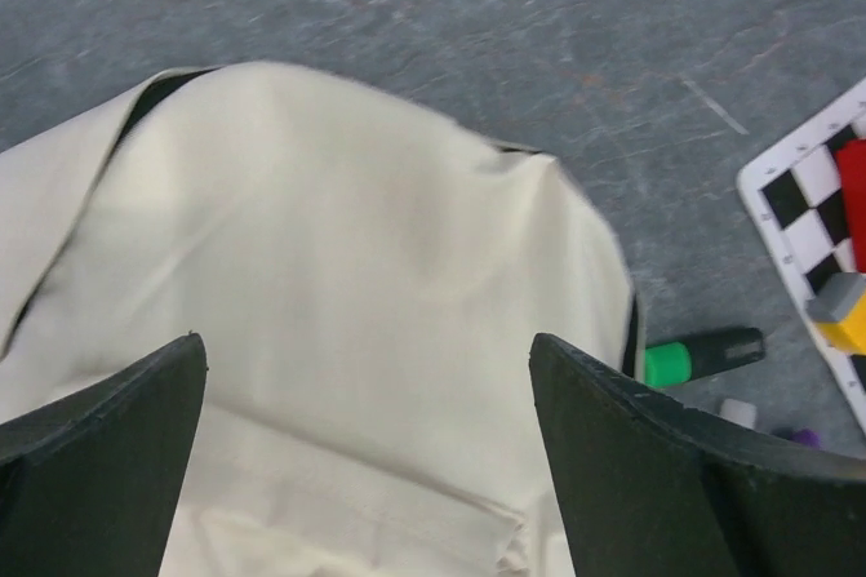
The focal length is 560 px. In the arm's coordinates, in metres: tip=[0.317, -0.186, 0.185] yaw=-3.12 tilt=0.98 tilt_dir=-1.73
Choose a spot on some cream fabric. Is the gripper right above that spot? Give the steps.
Cream fabric: at (300, 222)
Where the gripper would land: (310, 339)
Gap right in the picture ≈ -0.004 m
Gap up in the picture ≈ 0.052 m
Picture right, in the arm's axes = (cos(yaw), sin(yaw)) = (cos(-3.12), sin(-3.12)) = (-1.000, -0.022)
Picture up, in the arm's axes = (-sin(yaw), cos(yaw)) = (0.022, -1.000)
Move = gap right × picture right + gap up × picture up = -0.004 × (-1.000, -0.022) + 0.052 × (0.022, -1.000) = (0.005, -0.052) m
Goal = tip + move = (0.317, -0.186) + (0.005, -0.052) = (0.322, -0.238) m
Distance to move = √(0.005² + (-0.052)²) = 0.052 m
Lined up (within 0.02 m)? 0.052 ≥ 0.02, so no
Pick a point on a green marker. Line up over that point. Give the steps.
Green marker: at (683, 360)
Where the gripper would land: (310, 339)
Gap right in the picture ≈ 0.254 m
Gap up in the picture ≈ -0.019 m
Picture right, in the arm's axes = (cos(yaw), sin(yaw)) = (cos(-3.12), sin(-3.12)) = (-1.000, -0.022)
Picture up, in the arm's axes = (-sin(yaw), cos(yaw)) = (0.022, -1.000)
Move = gap right × picture right + gap up × picture up = 0.254 × (-1.000, -0.022) + (-0.019) × (0.022, -1.000) = (-0.254, 0.013) m
Goal = tip + move = (0.317, -0.186) + (-0.254, 0.013) = (0.063, -0.173) m
Distance to move = √((-0.254)² + 0.013²) = 0.254 m
Lined up to begin with (within 0.02 m)? 0.254 ≥ 0.02, so no
